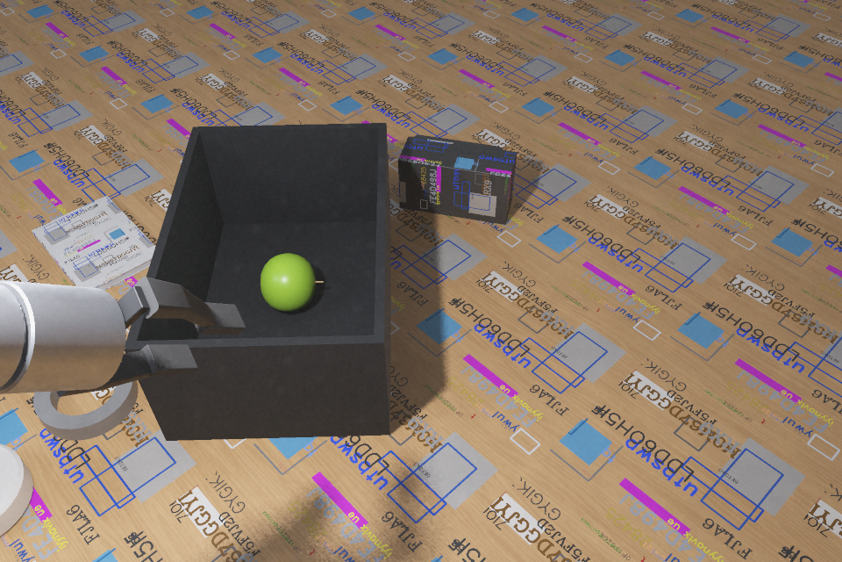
For this photo, is the surface at column 202, row 404 or the book at column 96, row 245 closer to the camera?
Answer: the surface at column 202, row 404
Depth of the box at column 456, row 179 from the viewer?
Answer: approx. 1092 millimeters
what is distance of the surface at column 300, row 285 to the camera
Answer: approx. 963 millimeters
What depth does the camera see the surface at column 343, row 243 at?
Answer: approx. 1101 millimeters
checking depth order, the surface at column 526, row 90 or the surface at column 22, row 481 nearer the camera?
Answer: the surface at column 22, row 481
what is distance of the surface at column 404, row 170 to the camera
Answer: approx. 1104 millimeters
